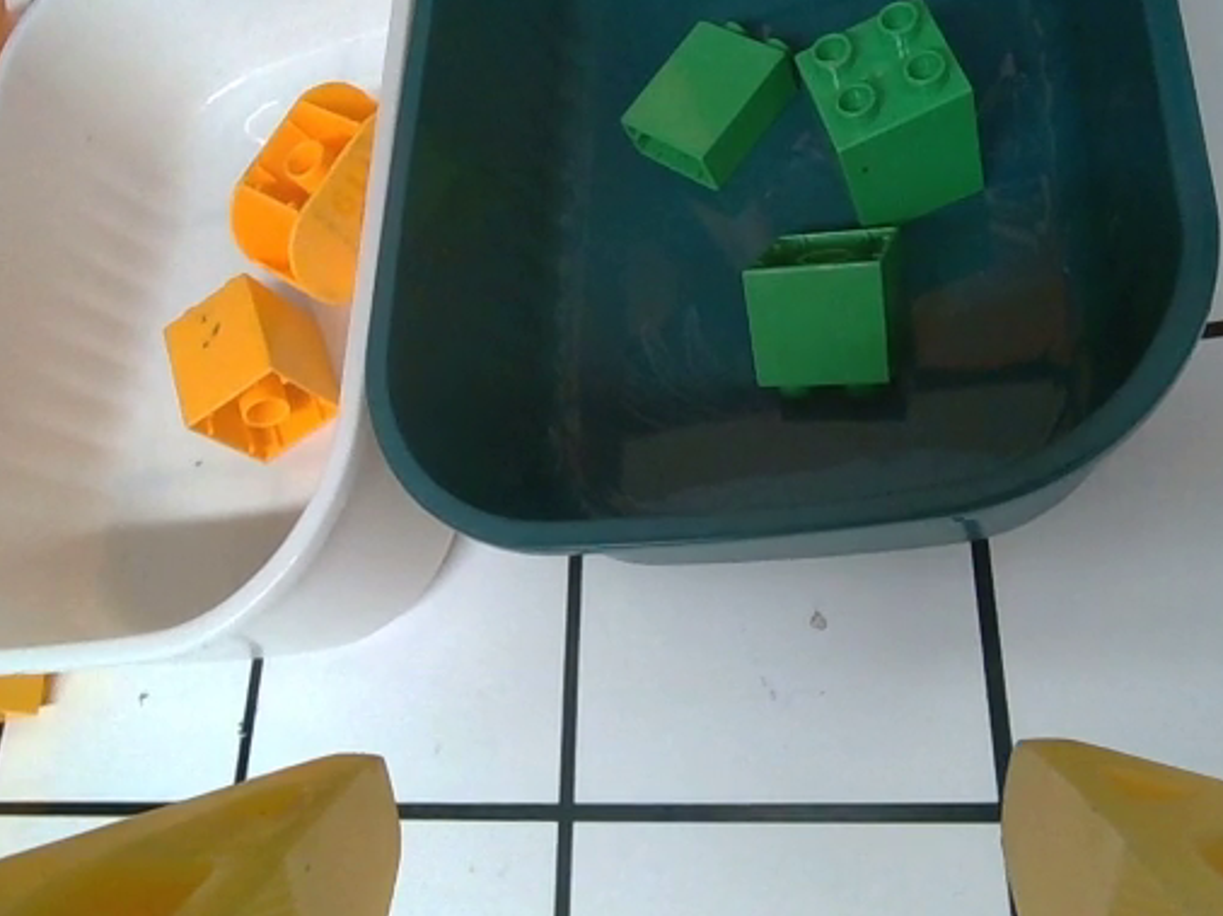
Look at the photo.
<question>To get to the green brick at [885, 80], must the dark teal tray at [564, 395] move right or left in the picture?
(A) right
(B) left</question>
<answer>(A)</answer>
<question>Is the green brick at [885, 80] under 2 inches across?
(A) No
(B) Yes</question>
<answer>(B)</answer>
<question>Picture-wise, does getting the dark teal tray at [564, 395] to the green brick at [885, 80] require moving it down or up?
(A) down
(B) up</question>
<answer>(B)</answer>
